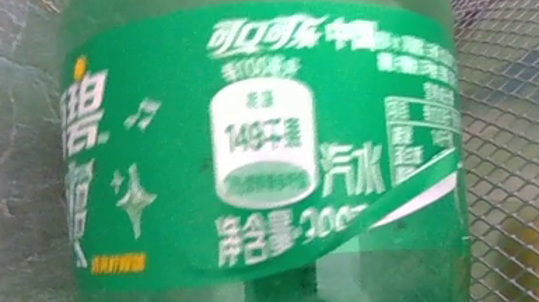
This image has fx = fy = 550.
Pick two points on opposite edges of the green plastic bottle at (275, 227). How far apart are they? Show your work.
Real span ≈ 5.2 cm
Endpoints: (73, 242), (465, 214)
Span in pixels = √((465 - 73)² + (242 - 214)²) = 393 px
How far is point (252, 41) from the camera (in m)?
0.06
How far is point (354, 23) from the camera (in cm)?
6.4
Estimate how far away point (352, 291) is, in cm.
6.2
